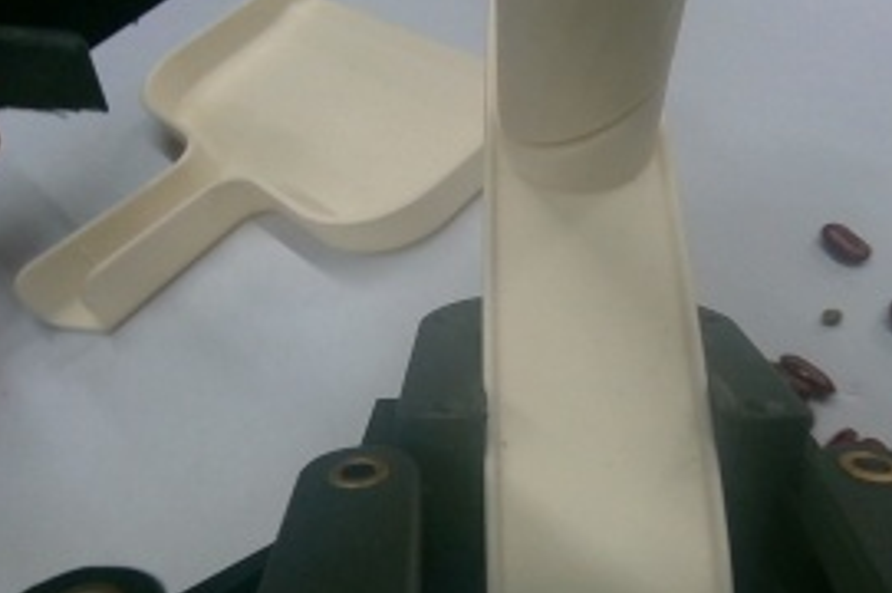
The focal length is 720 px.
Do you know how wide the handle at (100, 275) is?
3.2 cm
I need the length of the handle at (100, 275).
8.5 cm
